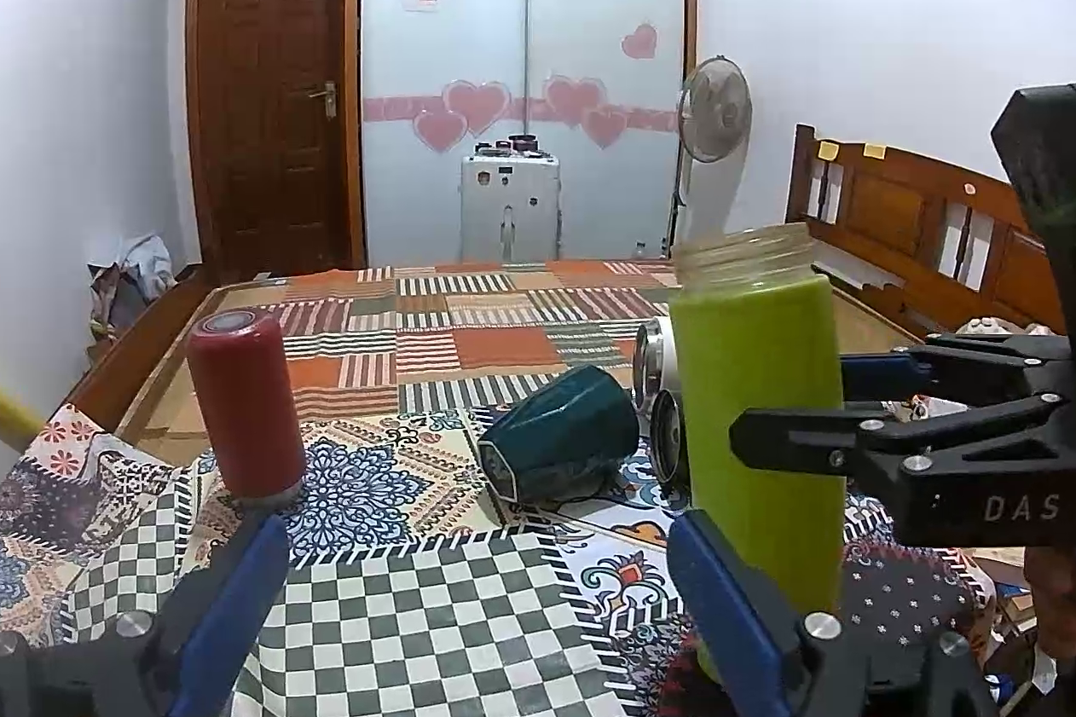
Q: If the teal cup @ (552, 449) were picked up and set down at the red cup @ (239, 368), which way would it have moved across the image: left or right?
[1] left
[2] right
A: [1]
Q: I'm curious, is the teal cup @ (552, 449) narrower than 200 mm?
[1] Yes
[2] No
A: [1]
